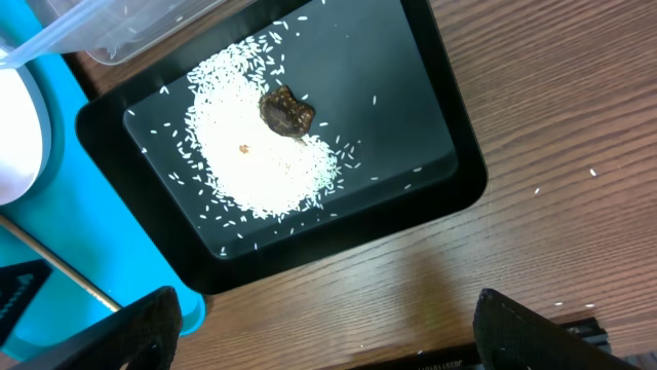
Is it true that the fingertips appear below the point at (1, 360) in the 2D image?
No.

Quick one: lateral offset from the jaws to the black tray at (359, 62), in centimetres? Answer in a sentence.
To line the gripper up with the black tray at (359, 62), it needs to move 2.4 cm to the right.

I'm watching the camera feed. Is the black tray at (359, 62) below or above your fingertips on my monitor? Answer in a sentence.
In the picture, the black tray at (359, 62) is above the fingertips.

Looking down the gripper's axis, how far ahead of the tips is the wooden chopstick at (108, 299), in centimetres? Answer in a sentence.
Only counting the approach direction, the wooden chopstick at (108, 299) is forward of the fingertip plane by 21.0 cm.

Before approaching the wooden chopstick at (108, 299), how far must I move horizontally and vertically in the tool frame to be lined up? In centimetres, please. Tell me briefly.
You'd move 24.6 cm to the left and 20.2 cm down.

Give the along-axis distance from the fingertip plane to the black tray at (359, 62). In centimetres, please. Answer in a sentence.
In the gripper's forward direction, the gap from the tips to the black tray at (359, 62) measures 19.2 cm.

